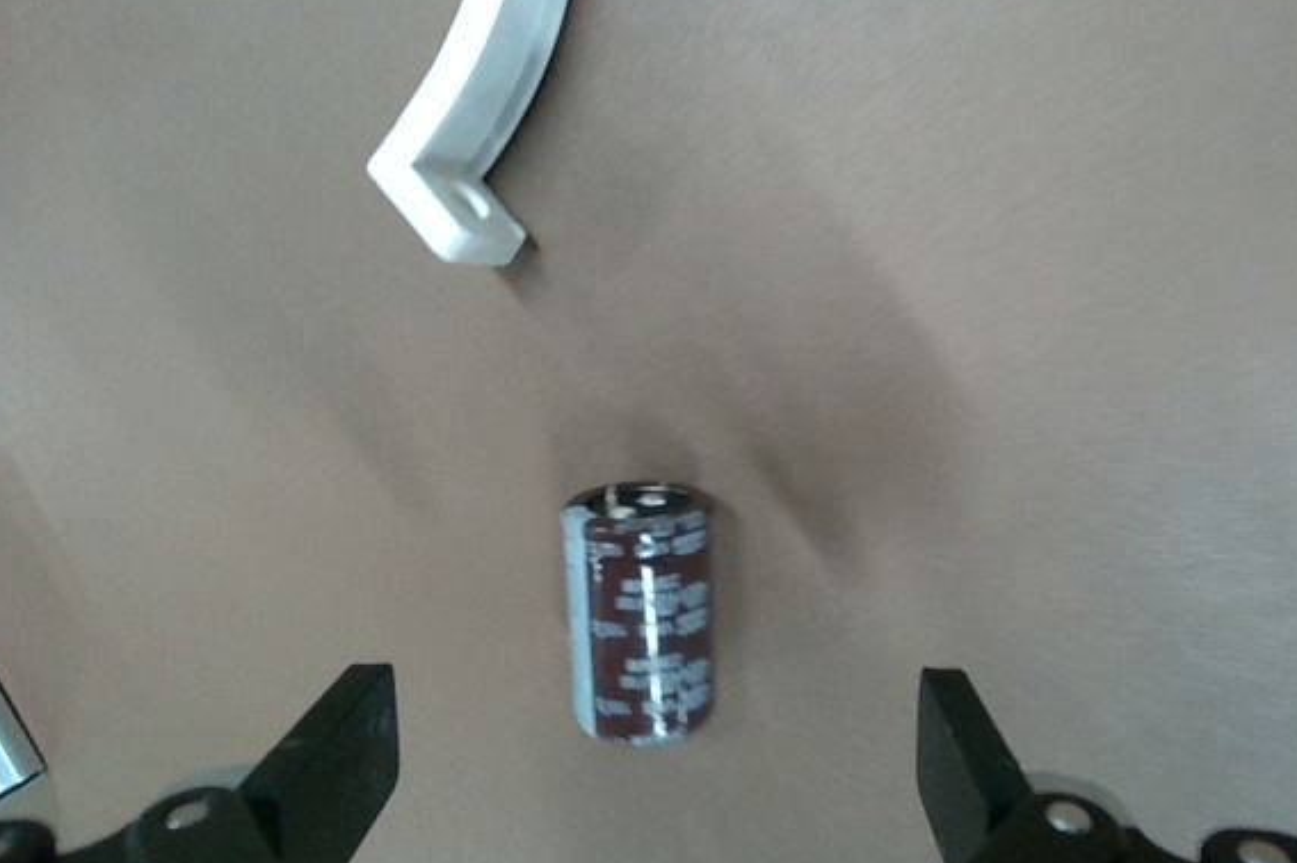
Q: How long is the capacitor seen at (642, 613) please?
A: about 5.2 cm
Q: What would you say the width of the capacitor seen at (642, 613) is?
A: about 2.8 cm
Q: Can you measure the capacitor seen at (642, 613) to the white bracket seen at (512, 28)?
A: about 11.2 cm
